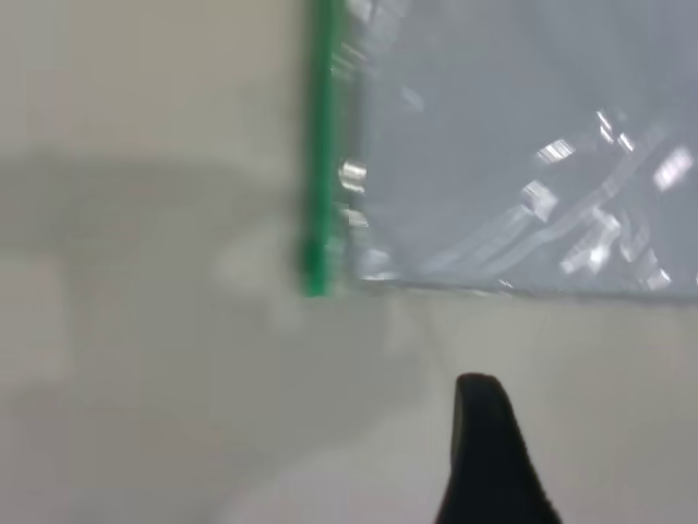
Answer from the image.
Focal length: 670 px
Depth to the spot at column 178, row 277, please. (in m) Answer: The camera is 0.238 m from the spot at column 178, row 277.
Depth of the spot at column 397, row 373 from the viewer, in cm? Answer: It's about 27.2 cm away.
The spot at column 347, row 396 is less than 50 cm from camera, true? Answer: Yes
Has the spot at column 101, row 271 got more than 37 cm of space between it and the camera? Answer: No
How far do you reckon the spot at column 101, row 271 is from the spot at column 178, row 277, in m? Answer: I get 0.025 m.
